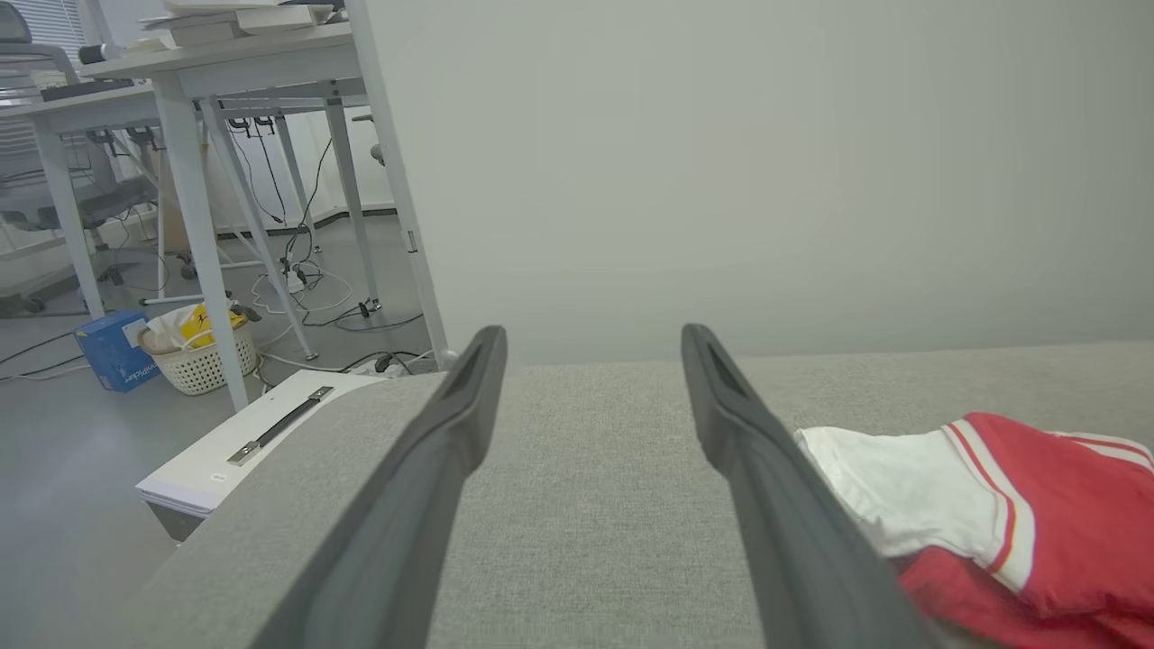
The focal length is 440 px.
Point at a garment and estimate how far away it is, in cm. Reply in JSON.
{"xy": [992, 489], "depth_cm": 24.1}
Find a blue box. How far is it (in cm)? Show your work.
Position in the image: (122, 363)
Edges: (105, 316), (137, 385)
Apparent span = √((137 − 105)² + (385 − 316)²) = 76 px
Actual span ≈ 21.2 cm
Depth = focal length × actual span ÷ apparent span = 440 × 21.2 ÷ 76 = 122.7 cm
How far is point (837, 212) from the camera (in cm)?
57.3
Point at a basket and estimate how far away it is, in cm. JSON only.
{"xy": [190, 366], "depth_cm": 112.0}
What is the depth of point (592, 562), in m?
0.25
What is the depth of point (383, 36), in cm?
54.6
